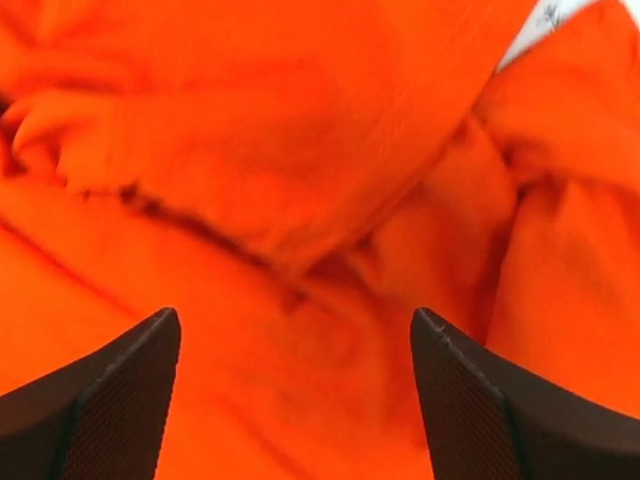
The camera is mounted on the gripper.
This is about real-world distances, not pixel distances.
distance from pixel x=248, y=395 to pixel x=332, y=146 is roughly 0.113 m
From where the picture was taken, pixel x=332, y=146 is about 0.198 m away.
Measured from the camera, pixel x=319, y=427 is 0.238 m away.
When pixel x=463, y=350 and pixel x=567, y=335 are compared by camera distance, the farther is pixel x=567, y=335.
